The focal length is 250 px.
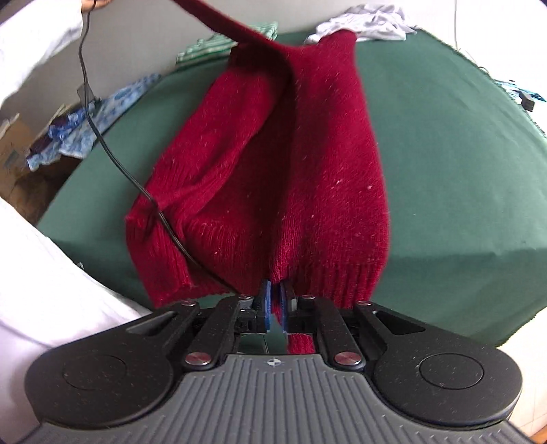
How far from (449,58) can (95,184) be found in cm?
58.7

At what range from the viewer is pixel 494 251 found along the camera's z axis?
126mm

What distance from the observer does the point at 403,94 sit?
23.0 centimetres

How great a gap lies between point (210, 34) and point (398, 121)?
745mm

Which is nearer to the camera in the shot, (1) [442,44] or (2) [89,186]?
(2) [89,186]

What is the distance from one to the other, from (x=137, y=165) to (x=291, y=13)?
661 mm

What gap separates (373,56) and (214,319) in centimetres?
43.2

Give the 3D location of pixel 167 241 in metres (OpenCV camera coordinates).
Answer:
(-0.073, 0.012, 0.158)

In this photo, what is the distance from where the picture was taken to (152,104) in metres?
0.38

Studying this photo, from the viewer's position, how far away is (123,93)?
0.61 meters

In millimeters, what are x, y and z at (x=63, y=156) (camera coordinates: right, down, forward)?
(-542, -173, 456)

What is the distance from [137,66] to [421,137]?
991 millimetres

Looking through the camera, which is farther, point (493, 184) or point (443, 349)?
point (493, 184)

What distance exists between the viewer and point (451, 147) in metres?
0.17

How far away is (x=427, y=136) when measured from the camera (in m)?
0.19

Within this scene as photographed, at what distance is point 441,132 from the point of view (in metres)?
0.18

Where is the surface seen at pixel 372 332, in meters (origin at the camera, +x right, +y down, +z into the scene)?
(0.030, 0.033, 0.069)

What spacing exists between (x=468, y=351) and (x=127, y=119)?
0.51m

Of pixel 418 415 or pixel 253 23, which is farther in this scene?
pixel 253 23

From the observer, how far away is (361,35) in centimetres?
41.5

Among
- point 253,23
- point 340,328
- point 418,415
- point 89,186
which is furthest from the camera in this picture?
point 253,23

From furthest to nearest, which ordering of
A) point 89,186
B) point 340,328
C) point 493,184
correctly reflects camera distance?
point 89,186 > point 493,184 > point 340,328

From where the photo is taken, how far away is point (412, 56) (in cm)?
31.2
